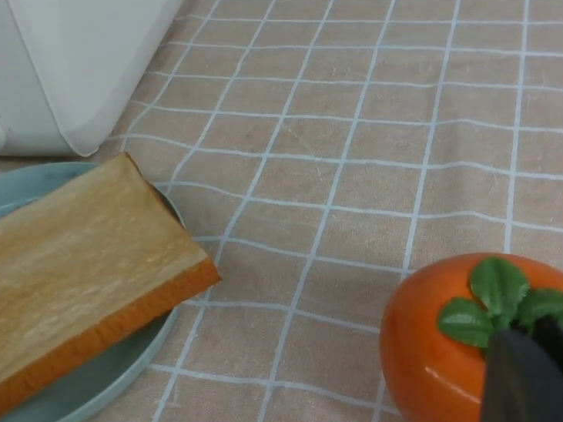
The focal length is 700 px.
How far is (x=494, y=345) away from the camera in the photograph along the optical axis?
0.350 feet

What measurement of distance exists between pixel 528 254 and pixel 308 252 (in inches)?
4.35

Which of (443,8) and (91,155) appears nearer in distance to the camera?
(91,155)

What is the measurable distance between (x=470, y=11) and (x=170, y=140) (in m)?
0.25

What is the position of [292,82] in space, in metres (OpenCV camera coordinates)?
(0.007, -0.090, 0.490)

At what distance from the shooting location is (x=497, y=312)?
0.872 feet

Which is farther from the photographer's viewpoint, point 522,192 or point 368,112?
point 368,112

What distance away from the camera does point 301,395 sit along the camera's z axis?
0.31 m

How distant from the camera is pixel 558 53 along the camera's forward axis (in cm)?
47.3

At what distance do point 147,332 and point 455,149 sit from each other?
210 millimetres

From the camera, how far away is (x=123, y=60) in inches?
17.75

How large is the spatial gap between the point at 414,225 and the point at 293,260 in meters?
0.07

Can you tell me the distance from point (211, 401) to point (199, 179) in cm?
15.3

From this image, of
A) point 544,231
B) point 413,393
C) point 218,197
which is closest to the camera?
point 413,393

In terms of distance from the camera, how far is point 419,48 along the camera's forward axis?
49.7 centimetres

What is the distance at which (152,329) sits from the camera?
0.33 metres

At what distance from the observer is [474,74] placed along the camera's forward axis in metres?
0.47

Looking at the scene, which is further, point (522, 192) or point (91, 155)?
point (91, 155)

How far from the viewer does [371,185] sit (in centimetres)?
40.5

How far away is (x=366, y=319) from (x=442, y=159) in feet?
0.41

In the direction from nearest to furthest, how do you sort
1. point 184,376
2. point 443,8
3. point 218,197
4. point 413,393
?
point 413,393 → point 184,376 → point 218,197 → point 443,8

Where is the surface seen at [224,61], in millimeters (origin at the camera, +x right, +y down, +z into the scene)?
(-43, -112, 523)

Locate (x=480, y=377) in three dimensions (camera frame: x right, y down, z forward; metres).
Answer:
(0.070, 0.059, 0.249)
